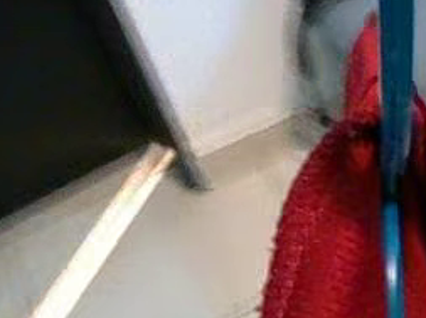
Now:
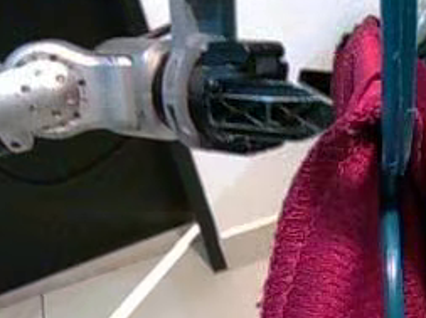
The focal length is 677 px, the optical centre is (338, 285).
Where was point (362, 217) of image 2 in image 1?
moved
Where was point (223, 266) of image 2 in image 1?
[201, 186]
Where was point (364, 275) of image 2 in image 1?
moved
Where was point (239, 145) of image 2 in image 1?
moved
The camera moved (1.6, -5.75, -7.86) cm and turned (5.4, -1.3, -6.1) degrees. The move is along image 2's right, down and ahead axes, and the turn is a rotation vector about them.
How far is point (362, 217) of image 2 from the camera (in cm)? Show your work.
Same point in image 1: it moved, so can't triangulate
Depth ~ 10.9 cm
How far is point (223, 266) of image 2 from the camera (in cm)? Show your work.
Same point in image 1: (201, 186)
Lens distortion: small
Without the rotation = (201, 186) rotated by (-5.4, 1.3, 6.1) degrees = (226, 238)
Shift in y = 238 - 266 = -28 px
Pixels from centre = 238 - 285 = -47 px
Depth = (focal length * move down - pixels from centre * move ahead) / shift = (677 * (-5.75) - (-47) * (-7.86)) / (-28) = (-3892.75 - 369.42) / (-28) = -4262.17 / (-28) = 152.2 cm
